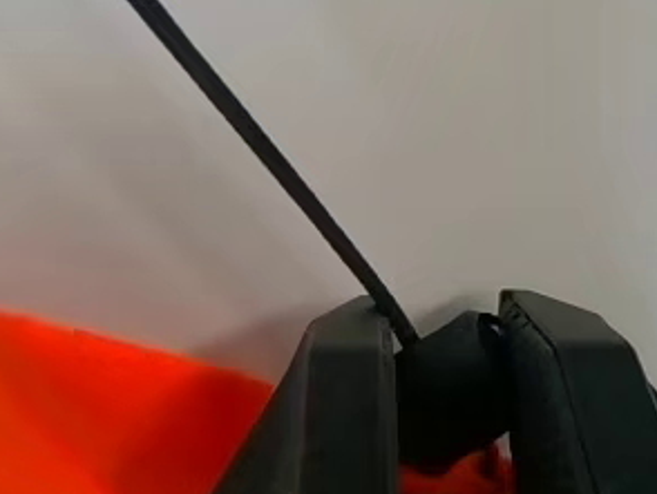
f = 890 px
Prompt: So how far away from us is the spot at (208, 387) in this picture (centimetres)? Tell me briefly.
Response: The estimated depth of the spot at (208, 387) from the camera is 10 cm.

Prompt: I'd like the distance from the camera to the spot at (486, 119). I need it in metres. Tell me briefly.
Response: From the lens, the spot at (486, 119) is about 0.11 m away.

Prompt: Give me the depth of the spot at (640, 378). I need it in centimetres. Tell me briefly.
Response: The depth of the spot at (640, 378) is 7 cm.

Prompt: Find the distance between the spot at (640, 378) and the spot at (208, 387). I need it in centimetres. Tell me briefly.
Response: As the crow flies, the spot at (640, 378) to the spot at (208, 387) is 5 cm.

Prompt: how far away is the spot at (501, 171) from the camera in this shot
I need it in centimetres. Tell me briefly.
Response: The z-distance from the camera to the spot at (501, 171) is 11 cm.

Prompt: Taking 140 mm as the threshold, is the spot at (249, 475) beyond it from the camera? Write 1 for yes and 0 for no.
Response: 0

